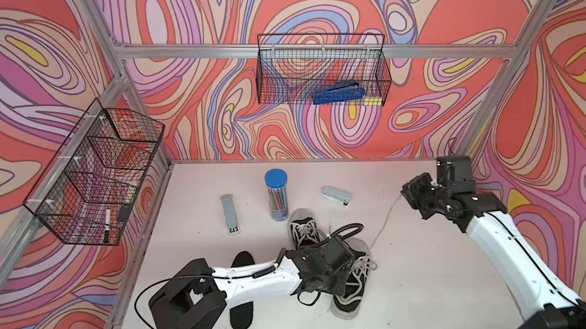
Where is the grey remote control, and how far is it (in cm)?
(231, 218), 97.6 cm
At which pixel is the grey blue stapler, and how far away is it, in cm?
(340, 198), 106.4 cm
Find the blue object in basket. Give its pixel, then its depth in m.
(352, 91), 0.882 m
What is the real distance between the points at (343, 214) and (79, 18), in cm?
93.7
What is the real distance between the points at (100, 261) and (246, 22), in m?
0.797
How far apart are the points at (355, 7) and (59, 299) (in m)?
1.061
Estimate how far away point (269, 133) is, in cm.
116.0
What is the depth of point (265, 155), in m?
1.245
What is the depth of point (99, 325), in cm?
85.8
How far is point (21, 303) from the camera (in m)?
0.619
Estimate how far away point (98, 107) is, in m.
0.823
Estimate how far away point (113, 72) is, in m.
0.926
